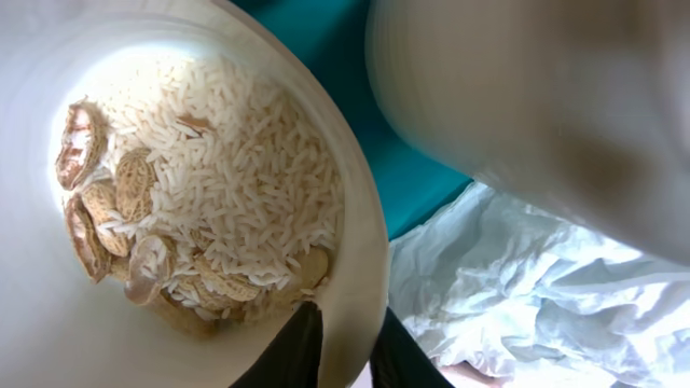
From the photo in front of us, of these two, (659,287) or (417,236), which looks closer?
(659,287)

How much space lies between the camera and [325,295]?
0.350ft

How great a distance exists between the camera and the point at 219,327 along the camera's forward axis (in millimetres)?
120

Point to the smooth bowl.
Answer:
(361, 243)

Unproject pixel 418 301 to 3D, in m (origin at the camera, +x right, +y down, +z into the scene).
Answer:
(0.022, 0.033, 0.107)

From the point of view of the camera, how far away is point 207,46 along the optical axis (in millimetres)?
93

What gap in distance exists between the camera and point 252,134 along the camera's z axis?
4.01 inches

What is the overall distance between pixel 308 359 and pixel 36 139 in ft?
0.326

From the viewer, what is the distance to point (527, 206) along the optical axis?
0.298 feet

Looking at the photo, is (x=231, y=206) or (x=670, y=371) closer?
(x=670, y=371)

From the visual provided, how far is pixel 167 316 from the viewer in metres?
0.120

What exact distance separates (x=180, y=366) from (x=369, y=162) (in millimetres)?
92

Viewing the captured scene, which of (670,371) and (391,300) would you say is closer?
(670,371)

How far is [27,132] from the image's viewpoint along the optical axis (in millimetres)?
97

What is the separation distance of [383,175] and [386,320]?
4.9 cm

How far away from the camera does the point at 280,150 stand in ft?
0.335

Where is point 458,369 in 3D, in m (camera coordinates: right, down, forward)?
(0.036, 0.056, 0.113)
